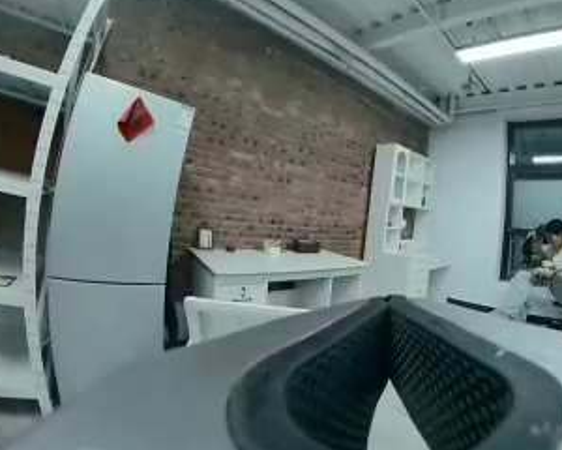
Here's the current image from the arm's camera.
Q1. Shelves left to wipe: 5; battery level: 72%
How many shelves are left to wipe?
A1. There are 5 shelves left to wipe.

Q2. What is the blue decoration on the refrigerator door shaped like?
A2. It's red, not blue, and diamond-shaped.

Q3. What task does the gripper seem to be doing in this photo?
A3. Unclear; no object is visibly being handled

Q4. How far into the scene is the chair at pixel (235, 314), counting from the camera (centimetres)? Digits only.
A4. 81

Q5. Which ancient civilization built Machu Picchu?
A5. The Inca

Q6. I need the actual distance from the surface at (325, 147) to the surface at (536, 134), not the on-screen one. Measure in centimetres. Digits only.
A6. 280

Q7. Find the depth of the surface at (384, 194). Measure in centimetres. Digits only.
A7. 272

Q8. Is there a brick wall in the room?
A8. Yes, a brick wall runs along the back of the room.

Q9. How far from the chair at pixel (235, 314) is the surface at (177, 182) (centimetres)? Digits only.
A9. 77

